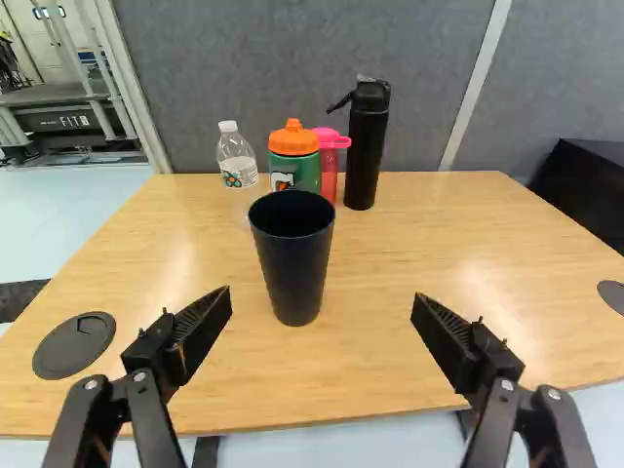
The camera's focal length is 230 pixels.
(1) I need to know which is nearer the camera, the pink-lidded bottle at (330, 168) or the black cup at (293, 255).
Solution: black cup
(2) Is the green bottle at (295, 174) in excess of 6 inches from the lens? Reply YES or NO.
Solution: YES
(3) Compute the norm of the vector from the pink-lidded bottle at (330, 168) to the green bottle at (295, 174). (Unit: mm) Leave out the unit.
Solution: 177
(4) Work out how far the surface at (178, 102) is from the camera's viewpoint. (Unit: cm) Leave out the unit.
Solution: 57.9
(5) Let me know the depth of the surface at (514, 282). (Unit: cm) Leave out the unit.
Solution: 39.5
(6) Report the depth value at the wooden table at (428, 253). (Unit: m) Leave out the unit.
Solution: 0.444
